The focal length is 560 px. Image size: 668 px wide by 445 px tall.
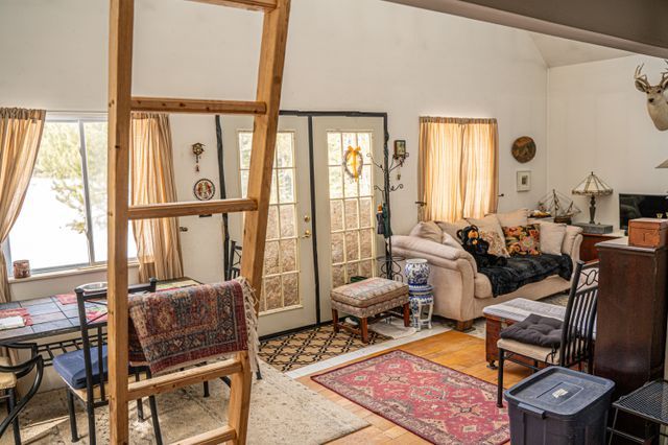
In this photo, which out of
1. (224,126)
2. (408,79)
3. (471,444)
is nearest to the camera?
(471,444)

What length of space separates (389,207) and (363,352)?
178 cm

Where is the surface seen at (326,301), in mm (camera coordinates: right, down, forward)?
(-80, 803, 5656)

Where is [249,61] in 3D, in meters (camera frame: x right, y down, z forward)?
(-0.76, -1.45, 5.00)

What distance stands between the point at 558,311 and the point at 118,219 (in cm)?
367

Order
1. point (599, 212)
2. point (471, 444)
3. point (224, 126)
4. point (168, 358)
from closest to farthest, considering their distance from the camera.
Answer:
point (168, 358) → point (471, 444) → point (224, 126) → point (599, 212)

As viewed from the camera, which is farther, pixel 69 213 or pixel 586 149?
pixel 586 149

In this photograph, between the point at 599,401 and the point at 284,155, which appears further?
the point at 284,155

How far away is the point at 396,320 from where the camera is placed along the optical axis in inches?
224

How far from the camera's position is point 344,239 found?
575 cm

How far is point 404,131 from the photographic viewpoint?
6102mm

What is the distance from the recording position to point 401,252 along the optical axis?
593cm

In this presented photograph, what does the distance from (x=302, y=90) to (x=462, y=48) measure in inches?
93.0

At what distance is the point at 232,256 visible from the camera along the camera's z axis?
14.3 feet

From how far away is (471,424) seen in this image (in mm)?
3537

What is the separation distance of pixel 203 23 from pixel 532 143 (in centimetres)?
477

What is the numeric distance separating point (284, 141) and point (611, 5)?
3151 millimetres

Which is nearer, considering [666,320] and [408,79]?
[666,320]

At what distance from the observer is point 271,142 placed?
1.64 metres

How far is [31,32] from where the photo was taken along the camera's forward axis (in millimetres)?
3986

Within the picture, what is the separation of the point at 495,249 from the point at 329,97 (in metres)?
2.46

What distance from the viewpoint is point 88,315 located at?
349 cm

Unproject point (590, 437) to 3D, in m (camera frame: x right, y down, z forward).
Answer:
(1.16, 0.97, 2.51)
